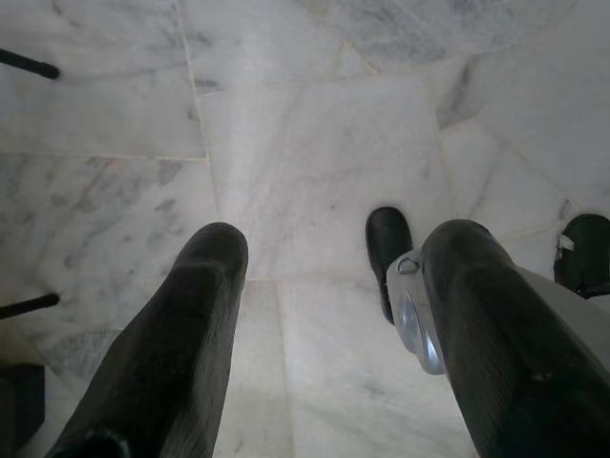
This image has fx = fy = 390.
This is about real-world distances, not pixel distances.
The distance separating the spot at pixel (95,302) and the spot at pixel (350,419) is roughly 49.5 centimeters.
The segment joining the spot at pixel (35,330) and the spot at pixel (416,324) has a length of 72.0 centimeters.
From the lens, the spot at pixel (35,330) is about 72.1 centimeters away.
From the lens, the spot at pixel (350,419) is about 66.4 centimeters away.
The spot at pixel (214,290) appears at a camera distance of 7.2 centimeters.
